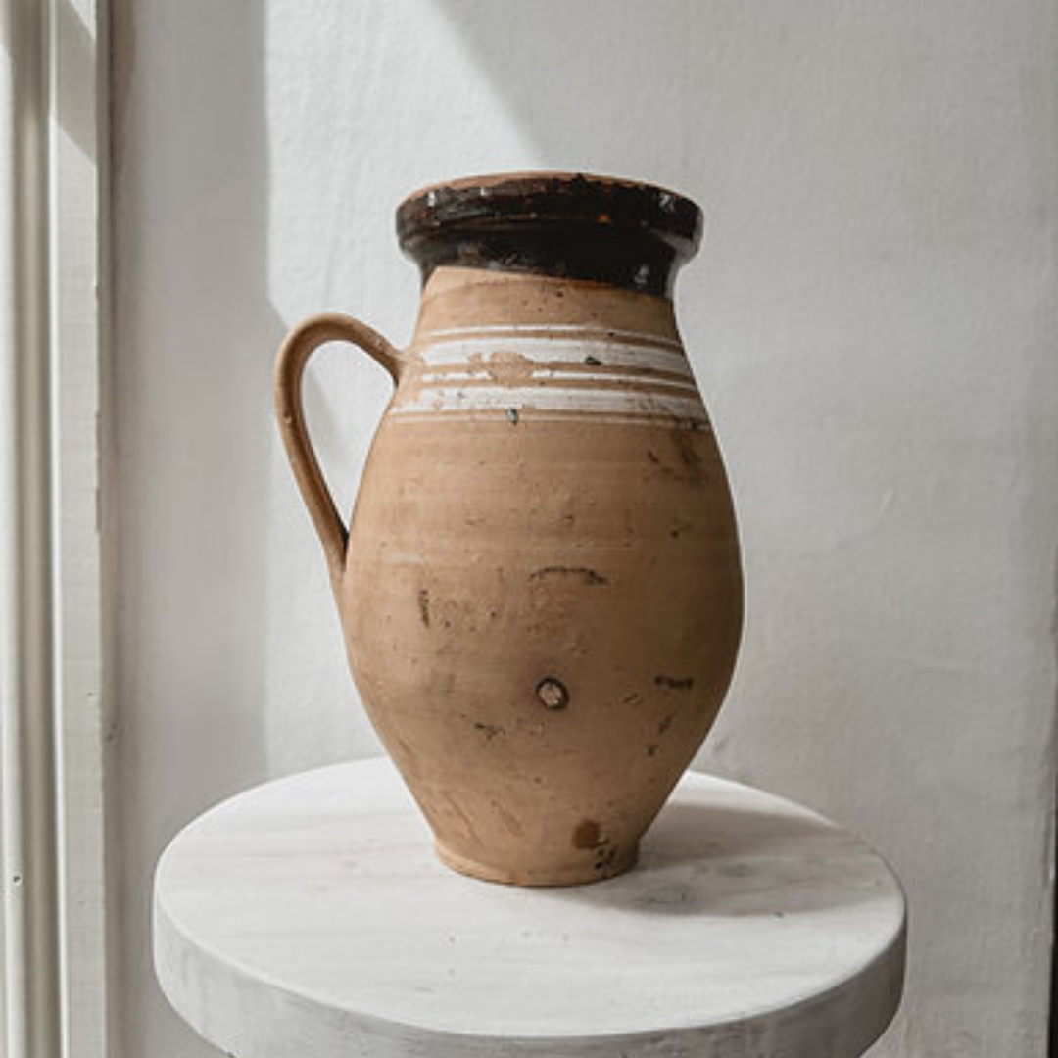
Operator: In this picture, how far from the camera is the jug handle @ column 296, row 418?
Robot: 74cm
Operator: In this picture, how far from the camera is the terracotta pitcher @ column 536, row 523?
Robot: 65cm
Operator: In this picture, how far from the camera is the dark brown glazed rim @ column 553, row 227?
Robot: 67cm
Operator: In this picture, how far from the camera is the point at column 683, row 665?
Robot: 66cm
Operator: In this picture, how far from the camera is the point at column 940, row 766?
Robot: 93cm
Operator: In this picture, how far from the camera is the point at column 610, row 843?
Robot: 70cm
